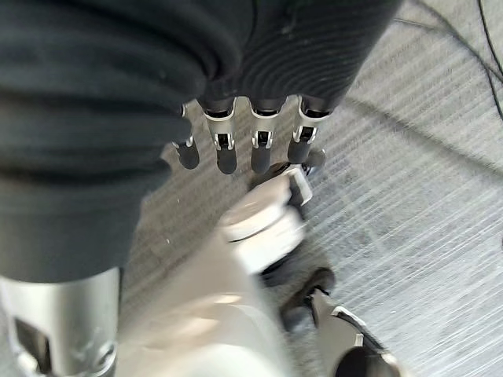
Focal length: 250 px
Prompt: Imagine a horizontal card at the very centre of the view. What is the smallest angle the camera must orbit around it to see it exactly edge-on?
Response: 87°

